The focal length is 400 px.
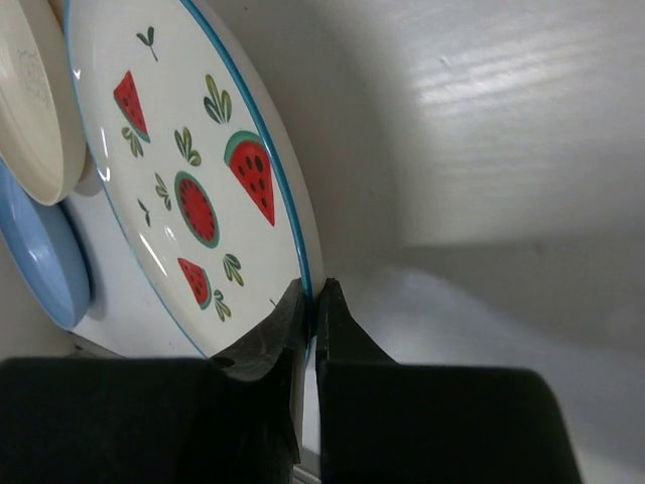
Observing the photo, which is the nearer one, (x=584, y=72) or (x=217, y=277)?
(x=584, y=72)

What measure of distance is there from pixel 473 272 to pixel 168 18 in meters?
0.15

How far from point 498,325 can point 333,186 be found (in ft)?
0.26

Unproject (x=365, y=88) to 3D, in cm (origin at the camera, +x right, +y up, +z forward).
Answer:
(1.1, 5.1, 13.3)

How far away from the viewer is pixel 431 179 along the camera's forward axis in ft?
0.43

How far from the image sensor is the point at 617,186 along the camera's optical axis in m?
0.10

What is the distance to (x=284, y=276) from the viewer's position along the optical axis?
6.51 inches

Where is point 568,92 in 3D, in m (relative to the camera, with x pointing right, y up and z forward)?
(0.059, 0.037, 0.098)

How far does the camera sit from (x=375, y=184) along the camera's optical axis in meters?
0.14

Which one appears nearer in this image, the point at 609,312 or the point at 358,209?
the point at 609,312

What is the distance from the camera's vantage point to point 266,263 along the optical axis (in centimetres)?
17.4

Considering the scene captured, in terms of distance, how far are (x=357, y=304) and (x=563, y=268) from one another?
83 millimetres

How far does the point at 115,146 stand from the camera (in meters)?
0.24

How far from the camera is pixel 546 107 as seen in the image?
0.10 metres

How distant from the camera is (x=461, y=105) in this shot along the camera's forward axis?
116mm

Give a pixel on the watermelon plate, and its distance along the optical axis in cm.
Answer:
(182, 176), 20.3 cm

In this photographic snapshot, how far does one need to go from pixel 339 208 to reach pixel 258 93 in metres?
0.06

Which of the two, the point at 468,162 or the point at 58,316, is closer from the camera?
the point at 468,162
